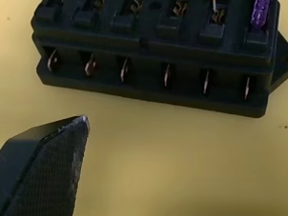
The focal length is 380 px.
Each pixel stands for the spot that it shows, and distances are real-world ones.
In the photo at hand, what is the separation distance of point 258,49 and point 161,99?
0.043m

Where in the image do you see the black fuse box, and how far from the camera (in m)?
[162, 43], 0.132 m

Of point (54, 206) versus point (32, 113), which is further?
point (32, 113)

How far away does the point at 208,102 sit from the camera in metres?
0.140

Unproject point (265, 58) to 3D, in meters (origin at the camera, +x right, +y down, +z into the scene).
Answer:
(0.041, -0.017, 0.124)

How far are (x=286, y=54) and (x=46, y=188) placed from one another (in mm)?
106

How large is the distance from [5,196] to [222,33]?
9.0 centimetres

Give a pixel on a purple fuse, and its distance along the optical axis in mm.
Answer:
(262,7), 126 mm

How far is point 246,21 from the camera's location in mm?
130

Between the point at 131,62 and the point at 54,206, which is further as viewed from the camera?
the point at 131,62

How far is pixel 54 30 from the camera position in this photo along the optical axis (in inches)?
5.54

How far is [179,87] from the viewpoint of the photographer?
14.3cm

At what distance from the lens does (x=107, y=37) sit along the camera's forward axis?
13.8 centimetres

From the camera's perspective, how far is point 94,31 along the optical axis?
139 mm

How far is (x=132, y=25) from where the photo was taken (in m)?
0.135

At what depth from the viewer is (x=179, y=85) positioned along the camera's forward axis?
0.144 m

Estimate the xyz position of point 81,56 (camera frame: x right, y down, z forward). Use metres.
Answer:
(-0.024, -0.020, 0.147)

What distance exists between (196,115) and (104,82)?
0.039m
